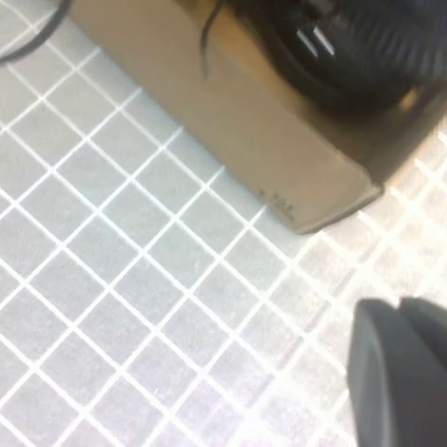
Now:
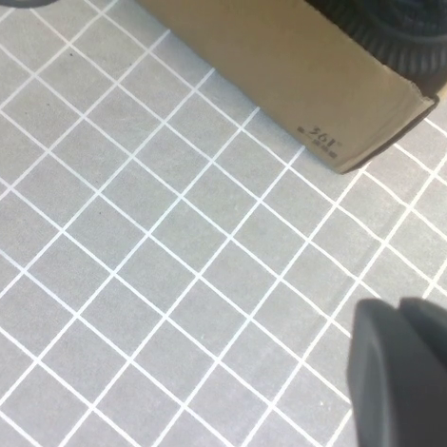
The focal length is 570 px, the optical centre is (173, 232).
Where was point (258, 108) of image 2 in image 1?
[223, 167]
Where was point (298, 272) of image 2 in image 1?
[252, 330]
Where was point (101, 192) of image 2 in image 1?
[65, 246]
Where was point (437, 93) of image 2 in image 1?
[384, 183]
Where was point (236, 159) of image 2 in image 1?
[199, 217]
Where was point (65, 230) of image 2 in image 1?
[27, 283]
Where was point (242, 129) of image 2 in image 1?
[206, 188]
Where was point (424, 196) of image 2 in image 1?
[378, 259]
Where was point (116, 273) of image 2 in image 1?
[76, 326]
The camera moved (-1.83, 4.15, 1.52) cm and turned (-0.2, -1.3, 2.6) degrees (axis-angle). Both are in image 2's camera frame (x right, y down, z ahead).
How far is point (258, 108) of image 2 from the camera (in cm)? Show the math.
Match in image 1: (223, 167)
Lens distortion: small
With the camera's turn undone = (223, 167) rotated by (0.2, 1.3, -2.6) degrees = (233, 162)
Disparity in y = 162 - 108 = 54 px
Pixels from centre = 162 - 232 = -70 px
Depth = (focal length · move down - pixels from centre · move ahead) / disparity = (570 · 4.15 - (-70) · 1.52) / 54 = (2365.5 - (-106.4)) / 54 = 2471.9 / 54 = 45.8 cm
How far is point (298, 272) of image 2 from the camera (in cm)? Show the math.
Match in image 1: (252, 330)
Lens distortion: small
With the camera's turn undone = (252, 330) rotated by (0.2, 1.3, -2.6) degrees = (270, 324)
Disparity in y = 324 - 272 = 52 px
Pixels from centre = 324 - 232 = 92 px
Depth = (focal length · move down - pixels from centre · move ahead) / disparity = (570 · 4.15 - 92 · 1.52) / 52 = (2365.5 - 139.84) / 52 = 2225.66 / 52 = 42.8 cm
